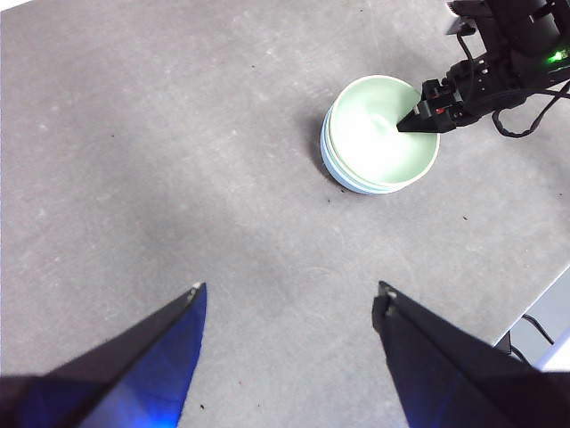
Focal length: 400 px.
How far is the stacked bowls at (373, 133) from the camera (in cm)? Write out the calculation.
True size: about 14.3 cm
Edge pixels: (350, 84), (400, 188)
Size in the image = sqrt((400 - 350)^2 + (188 - 84)^2) = 115 px
Depth = focal length * true size / size in the image = 400 * 14.3 / 115 = 49.7 cm
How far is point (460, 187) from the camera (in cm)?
56.7
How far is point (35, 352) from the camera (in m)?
0.421
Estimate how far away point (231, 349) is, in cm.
44.0
